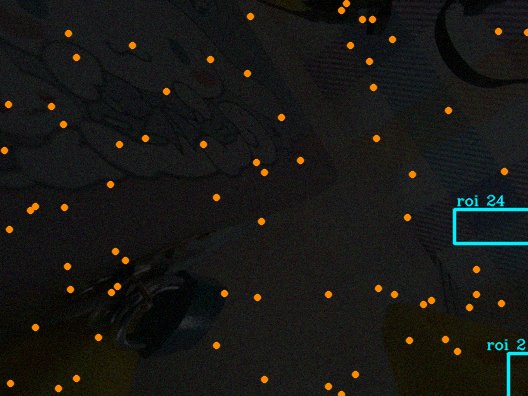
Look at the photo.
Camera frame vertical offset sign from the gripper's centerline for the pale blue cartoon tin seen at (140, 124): up
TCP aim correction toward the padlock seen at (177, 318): 22 mm to the left, 7 mm up
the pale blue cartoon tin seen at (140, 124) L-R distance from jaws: 26 mm to the left
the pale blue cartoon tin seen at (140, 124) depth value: 68 mm
